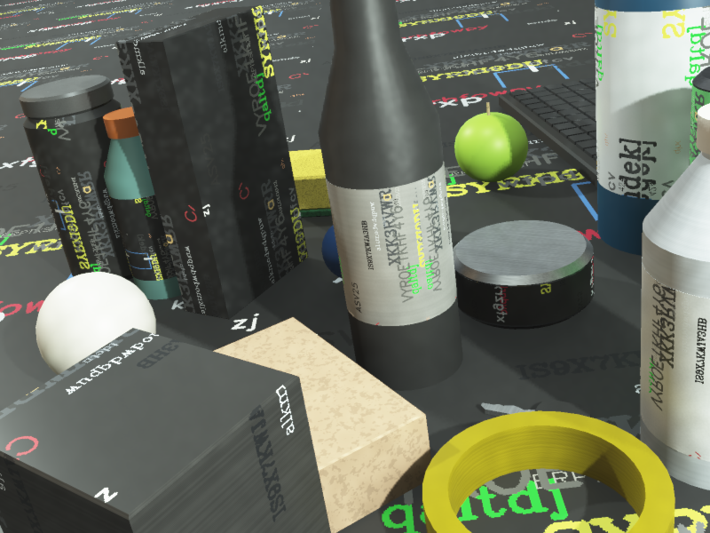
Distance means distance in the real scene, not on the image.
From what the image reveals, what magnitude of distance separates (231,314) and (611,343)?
239 mm

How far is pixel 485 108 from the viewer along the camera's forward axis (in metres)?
0.889

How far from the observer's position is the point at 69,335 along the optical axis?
17.56 inches

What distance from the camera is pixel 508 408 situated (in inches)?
16.02

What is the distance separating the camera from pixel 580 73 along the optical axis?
0.964m

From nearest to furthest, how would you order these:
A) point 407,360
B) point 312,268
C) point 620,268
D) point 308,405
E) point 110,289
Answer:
point 308,405, point 407,360, point 110,289, point 620,268, point 312,268

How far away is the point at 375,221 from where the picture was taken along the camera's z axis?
0.397 m

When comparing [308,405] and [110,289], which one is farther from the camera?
[110,289]

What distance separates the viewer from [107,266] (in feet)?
1.978

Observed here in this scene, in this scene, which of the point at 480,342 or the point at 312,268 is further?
the point at 312,268

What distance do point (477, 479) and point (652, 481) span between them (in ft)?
0.248

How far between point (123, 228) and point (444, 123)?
41.1 cm

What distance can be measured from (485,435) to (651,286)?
9.4 cm

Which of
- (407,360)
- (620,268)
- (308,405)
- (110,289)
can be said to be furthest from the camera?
(620,268)

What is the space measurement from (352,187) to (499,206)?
0.903ft

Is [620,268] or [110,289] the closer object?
[110,289]

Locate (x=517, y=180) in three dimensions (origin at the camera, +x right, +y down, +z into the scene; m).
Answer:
(0.136, -0.071, 0.687)

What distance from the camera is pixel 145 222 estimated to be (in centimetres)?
55.4

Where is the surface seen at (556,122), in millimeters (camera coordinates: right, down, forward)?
(185, -133, 758)

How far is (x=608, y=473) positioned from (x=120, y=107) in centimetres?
41.6

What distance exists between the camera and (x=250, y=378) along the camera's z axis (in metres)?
0.230

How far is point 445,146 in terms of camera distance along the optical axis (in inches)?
31.29

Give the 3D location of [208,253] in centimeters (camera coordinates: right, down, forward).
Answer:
(-9.3, -0.8, 52.0)
